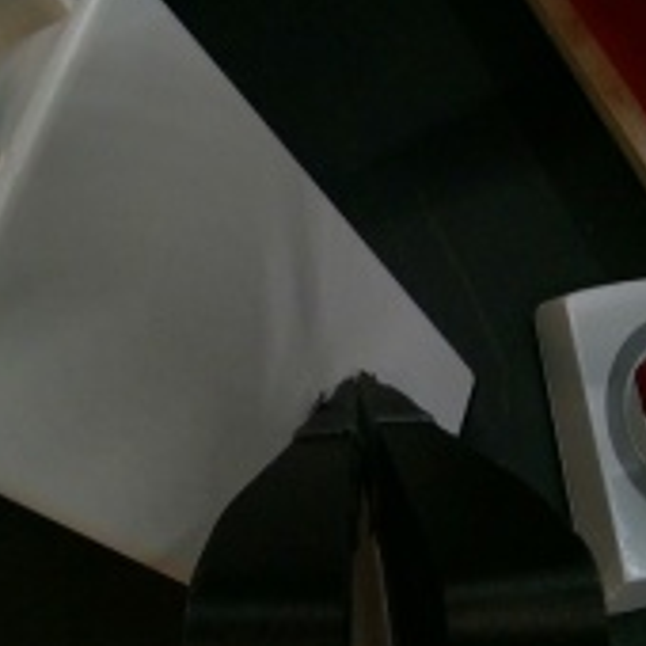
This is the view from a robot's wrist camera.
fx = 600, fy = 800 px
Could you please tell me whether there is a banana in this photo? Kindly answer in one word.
No

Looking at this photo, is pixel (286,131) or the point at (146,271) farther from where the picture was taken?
pixel (286,131)

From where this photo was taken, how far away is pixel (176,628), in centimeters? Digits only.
20.7

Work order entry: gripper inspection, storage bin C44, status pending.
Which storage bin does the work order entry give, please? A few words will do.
Storage bin C44

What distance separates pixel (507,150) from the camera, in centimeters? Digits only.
23.8

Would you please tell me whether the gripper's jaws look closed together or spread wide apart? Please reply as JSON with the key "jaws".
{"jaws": "closed together"}

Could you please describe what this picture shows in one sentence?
A dark gripper is held over a pale, flat-sided object on a dark surface, with part of a white object with a round grey ring at the right and a wooden edge beside a red area at the top right.

